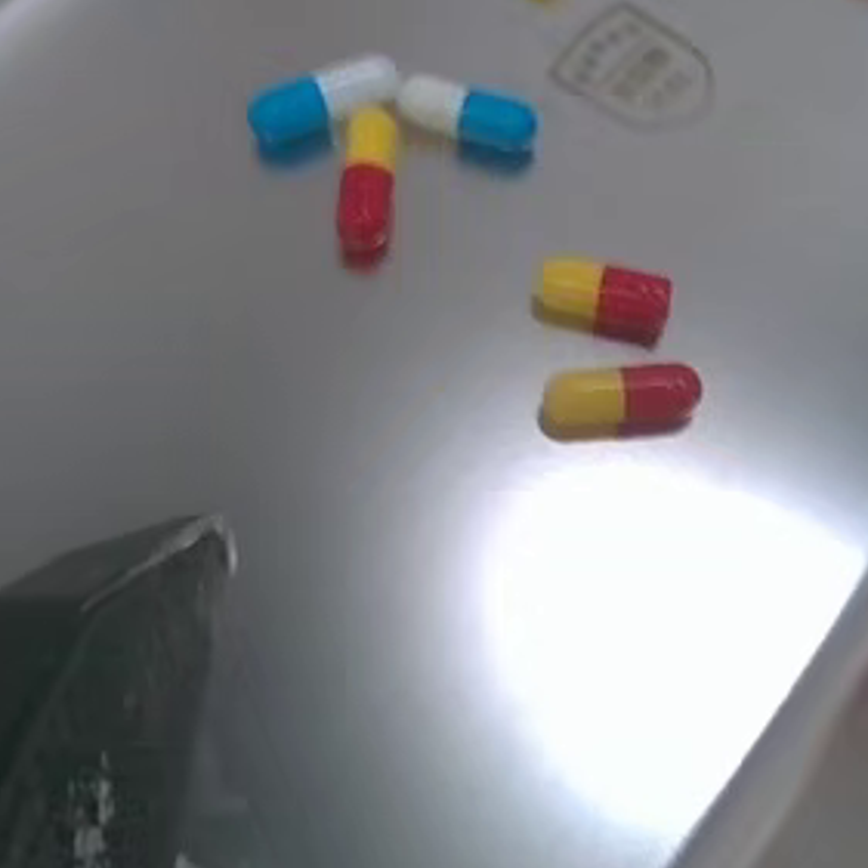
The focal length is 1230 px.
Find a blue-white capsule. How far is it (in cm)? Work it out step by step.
Pixel: (486, 118)
Edge pixels: (401, 100), (536, 132)
Size in the image = √((536 - 401)² + (132 - 100)²) = 139 px
True size ≈ 2.0 cm
Depth = focal length · true size / size in the image = 1230 · 2.0 / 139 = 17.7 cm
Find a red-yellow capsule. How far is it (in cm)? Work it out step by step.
Pixel: (637, 396)
Edge pixels: (540, 409), (700, 393)
Size in the image = √((700 - 540)² + (409 - 393)²) = 161 px
True size ≈ 2.1 cm
Depth = focal length · true size / size in the image = 1230 · 2.1 / 161 = 16.0 cm
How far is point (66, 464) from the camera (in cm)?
15.1
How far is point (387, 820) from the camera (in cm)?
13.6
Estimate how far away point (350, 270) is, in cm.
16.7
